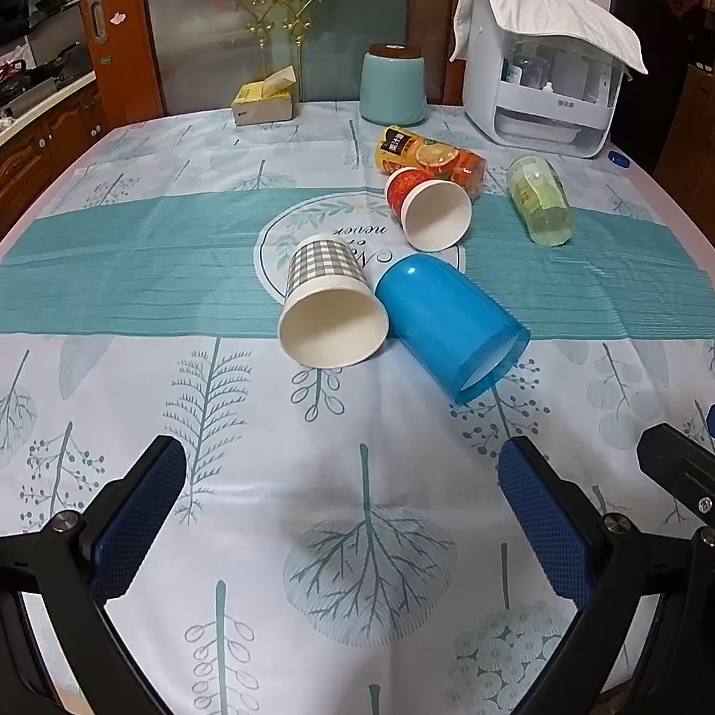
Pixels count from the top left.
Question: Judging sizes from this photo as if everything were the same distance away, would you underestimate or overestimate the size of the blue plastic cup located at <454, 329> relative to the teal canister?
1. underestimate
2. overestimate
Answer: 2. overestimate

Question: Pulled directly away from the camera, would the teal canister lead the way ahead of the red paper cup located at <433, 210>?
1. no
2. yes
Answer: 2. yes

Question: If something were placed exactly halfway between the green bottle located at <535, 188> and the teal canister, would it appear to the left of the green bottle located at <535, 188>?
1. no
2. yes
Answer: 2. yes

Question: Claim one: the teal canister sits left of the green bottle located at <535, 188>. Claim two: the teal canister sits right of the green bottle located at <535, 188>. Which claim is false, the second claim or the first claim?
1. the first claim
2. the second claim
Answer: 2. the second claim

